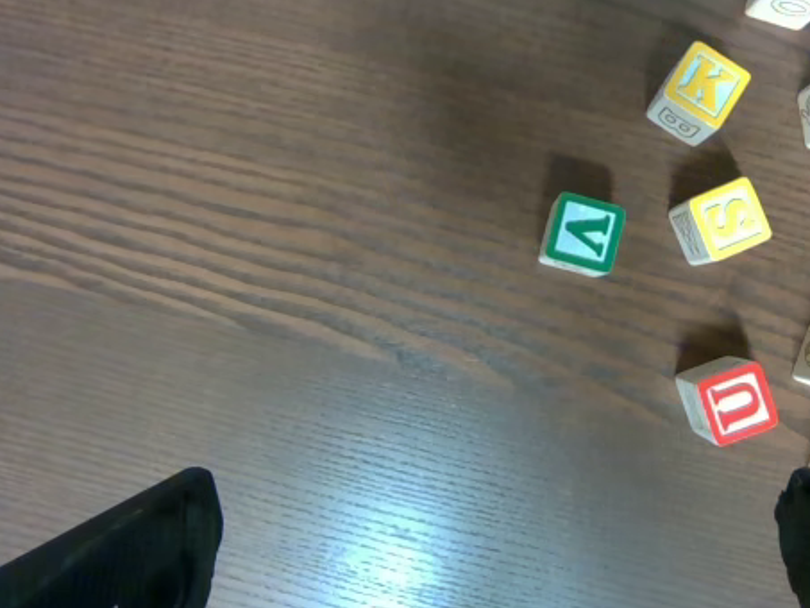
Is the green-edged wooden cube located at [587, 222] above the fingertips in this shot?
yes
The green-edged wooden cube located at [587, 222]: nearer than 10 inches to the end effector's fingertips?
yes
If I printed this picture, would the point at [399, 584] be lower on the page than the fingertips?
yes
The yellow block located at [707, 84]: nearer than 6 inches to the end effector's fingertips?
no
